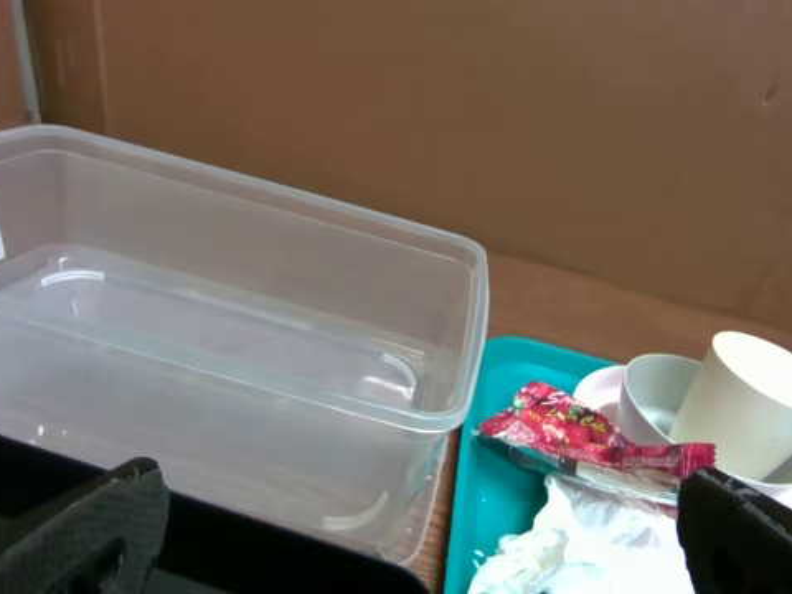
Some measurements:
1. Looking at this photo directly, which side of the picture is the small bowl at [655, 396] on, left or right?
right
2. After a left-right flip of the picture, where would the cup at [754, 405] sit relative to the wrapper at [589, 438]: left or right?
left
3. If a vertical line is drawn on the image halfway between the wrapper at [589, 438] and the cup at [754, 405], is the cup at [754, 405] to its left or right?
right
